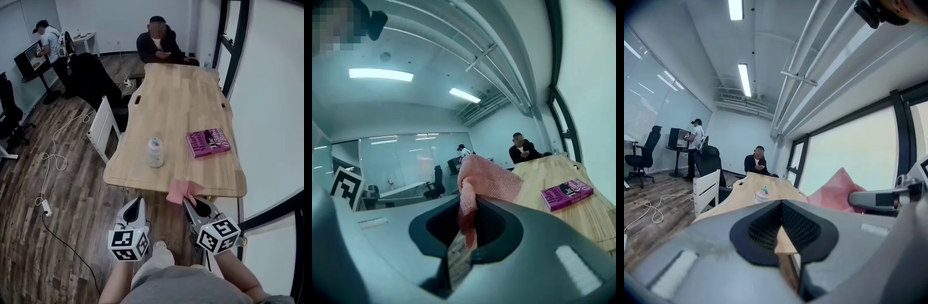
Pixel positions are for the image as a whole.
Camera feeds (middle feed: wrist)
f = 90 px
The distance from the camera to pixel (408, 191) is 2.19 m.
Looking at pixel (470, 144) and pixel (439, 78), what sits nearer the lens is pixel (439, 78).
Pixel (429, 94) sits 2.55 m from the camera.
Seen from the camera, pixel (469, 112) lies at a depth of 3.81 m.
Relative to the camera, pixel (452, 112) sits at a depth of 4.16 m.
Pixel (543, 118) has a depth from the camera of 1.63 m.
